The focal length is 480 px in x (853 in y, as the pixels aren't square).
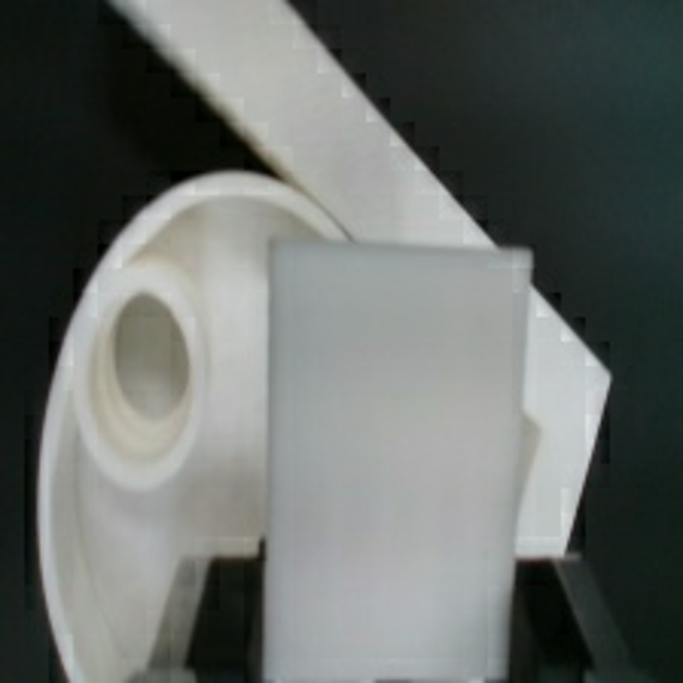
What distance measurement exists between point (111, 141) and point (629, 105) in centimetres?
18.5

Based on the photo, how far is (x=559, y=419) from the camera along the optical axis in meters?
0.155

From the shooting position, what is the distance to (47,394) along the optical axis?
14.5 cm

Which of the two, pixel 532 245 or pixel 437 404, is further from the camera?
pixel 532 245

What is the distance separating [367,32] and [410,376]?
0.083 meters

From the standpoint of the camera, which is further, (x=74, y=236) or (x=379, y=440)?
(x=74, y=236)

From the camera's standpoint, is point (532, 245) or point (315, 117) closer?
point (315, 117)

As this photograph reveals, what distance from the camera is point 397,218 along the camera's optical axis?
0.135 metres

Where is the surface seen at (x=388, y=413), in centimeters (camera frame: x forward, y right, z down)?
(10.5, 0.9, 0.9)

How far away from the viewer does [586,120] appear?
18.2 cm

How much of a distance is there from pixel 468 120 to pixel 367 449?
96 mm

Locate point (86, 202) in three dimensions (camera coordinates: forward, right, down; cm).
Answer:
(14.3, -7.7, -2.2)

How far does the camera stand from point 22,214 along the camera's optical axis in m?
0.139

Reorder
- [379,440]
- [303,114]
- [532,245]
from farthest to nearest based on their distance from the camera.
[532,245]
[303,114]
[379,440]

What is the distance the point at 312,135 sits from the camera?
0.128 meters

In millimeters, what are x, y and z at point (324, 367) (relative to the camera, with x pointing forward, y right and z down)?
(103, -5, 4)

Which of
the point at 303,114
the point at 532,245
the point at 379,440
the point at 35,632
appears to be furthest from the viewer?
the point at 532,245

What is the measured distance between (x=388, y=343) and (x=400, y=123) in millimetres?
75

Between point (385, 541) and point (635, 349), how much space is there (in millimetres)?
143

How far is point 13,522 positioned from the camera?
0.477 feet

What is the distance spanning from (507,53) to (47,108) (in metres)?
0.149

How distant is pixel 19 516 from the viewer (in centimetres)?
14.6

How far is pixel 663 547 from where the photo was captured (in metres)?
0.208
